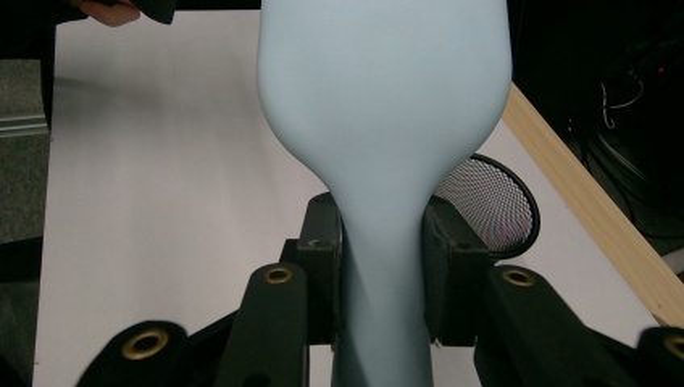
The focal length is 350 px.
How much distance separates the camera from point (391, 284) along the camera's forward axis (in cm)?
8.3

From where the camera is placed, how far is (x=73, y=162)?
32.0 cm

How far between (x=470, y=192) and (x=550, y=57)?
1224mm

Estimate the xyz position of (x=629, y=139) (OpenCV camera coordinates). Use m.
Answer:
(1.244, -0.232, 1.500)

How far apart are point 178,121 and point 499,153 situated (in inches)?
14.46

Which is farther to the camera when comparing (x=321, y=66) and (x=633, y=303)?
(x=633, y=303)

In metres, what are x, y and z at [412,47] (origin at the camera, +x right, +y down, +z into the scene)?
(0.014, -0.030, 0.071)

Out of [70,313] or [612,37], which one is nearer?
[70,313]

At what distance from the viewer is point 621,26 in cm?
103.9

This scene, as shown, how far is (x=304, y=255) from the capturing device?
0.07m

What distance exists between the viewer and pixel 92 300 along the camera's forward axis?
0.863ft

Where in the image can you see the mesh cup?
[491,202]

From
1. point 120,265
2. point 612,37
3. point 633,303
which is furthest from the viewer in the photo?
point 612,37

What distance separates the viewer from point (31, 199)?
0.93 meters

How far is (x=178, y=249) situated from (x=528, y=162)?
395mm

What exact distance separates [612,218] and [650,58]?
1.28 m

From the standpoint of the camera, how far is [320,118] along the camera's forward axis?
0.244 ft

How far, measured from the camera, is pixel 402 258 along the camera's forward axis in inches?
3.28
